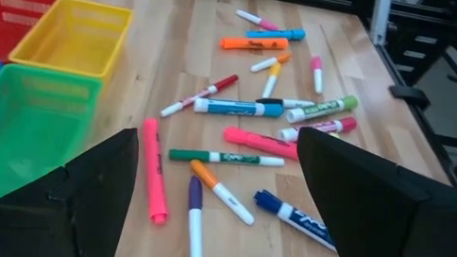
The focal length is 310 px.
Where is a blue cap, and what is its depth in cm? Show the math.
Position in the image: (194, 194)
Opposite edges: (195, 177), (195, 208)
Apparent size = 208 - 177 = 31 px
Actual size: about 3.2 cm
Distance from the camera = focal length * actual size / apparent size = 310 * 3.2 / 31 = 32.0 cm
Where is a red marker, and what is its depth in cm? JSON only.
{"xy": [213, 88], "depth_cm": 43.2}
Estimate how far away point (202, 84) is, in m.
0.448
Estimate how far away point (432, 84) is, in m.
2.049
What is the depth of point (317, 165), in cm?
9.3
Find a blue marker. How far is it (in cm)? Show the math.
Position in the image: (230, 107)
Opposite edges: (195, 105), (283, 111)
Apparent size = sqrt((283 - 195)^2 + (111 - 105)^2) = 88 px
Actual size: about 12.1 cm
Distance from the camera = focal length * actual size / apparent size = 310 * 12.1 / 88 = 42.6 cm
